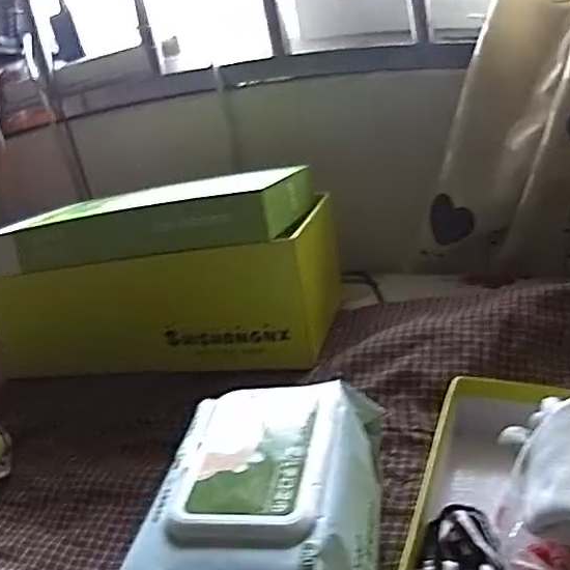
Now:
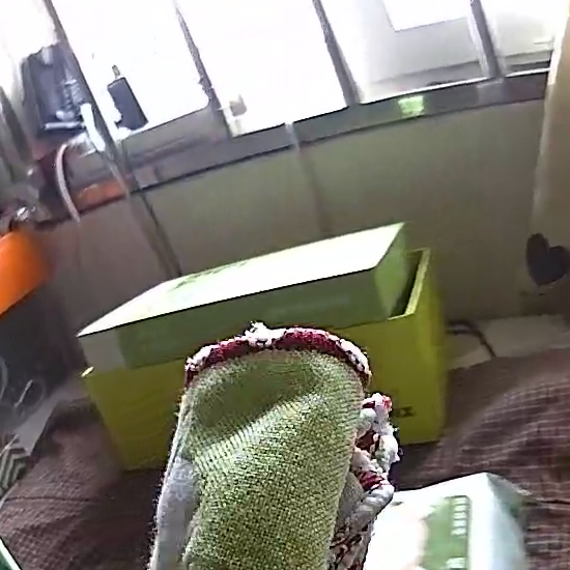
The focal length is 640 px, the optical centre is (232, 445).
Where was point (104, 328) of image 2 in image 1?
[3, 233]
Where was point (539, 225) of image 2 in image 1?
[446, 185]
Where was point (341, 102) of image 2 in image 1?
[269, 52]
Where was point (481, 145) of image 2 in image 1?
[399, 105]
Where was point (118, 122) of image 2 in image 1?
[55, 53]
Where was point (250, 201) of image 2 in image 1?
[168, 138]
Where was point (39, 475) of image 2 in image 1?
out of view
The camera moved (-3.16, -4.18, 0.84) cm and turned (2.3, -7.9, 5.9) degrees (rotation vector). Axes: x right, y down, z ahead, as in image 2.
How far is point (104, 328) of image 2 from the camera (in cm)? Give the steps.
Same point in image 1: (3, 233)
Lens distortion: too large to triangulate
Depth ≈ 48.5 cm
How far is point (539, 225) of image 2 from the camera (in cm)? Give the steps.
Same point in image 1: (446, 185)
Lens distortion: too large to triangulate
Depth ≈ 49.8 cm
